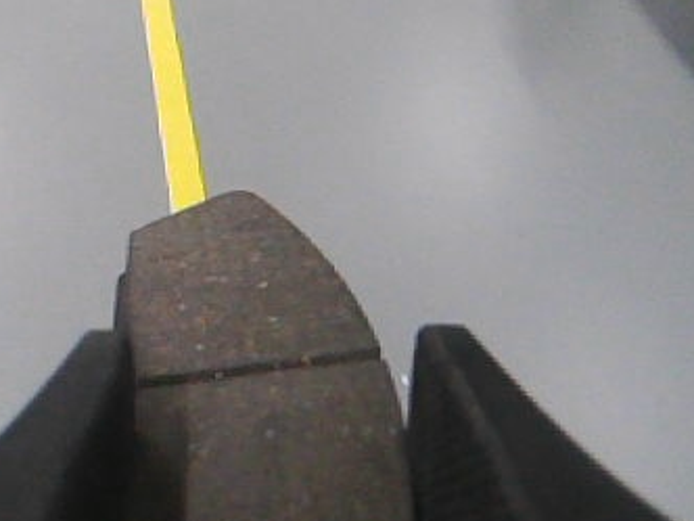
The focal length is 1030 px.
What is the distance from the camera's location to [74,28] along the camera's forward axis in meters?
1.818

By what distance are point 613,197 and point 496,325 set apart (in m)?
0.375

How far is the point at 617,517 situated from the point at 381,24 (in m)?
1.945

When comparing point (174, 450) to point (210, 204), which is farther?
point (210, 204)

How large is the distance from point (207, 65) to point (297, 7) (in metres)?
0.277

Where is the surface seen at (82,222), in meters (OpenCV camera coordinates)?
(-0.388, -0.054, 1.489)

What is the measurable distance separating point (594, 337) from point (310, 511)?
4.642 ft

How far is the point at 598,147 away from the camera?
179.3 centimetres

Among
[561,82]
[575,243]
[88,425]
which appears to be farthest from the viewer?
[561,82]

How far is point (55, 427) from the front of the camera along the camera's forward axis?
0.105 meters

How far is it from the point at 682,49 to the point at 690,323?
75.0 cm

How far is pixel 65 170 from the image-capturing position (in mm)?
1558

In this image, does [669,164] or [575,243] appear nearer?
[575,243]

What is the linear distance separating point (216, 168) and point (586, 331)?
60.6 cm

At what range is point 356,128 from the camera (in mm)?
1738

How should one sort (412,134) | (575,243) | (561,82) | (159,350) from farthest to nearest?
(561,82), (412,134), (575,243), (159,350)

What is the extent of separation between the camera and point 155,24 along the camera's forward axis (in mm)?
1867

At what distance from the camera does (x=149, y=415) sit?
0.127 m

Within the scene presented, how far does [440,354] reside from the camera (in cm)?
12.2

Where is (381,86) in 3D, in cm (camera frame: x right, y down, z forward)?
(6.2, -31.0, 183.1)

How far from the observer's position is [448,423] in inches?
4.50

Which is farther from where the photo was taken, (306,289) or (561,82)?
(561,82)

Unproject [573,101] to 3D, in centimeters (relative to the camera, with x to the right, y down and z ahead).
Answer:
(41.0, -28.9, 188.0)
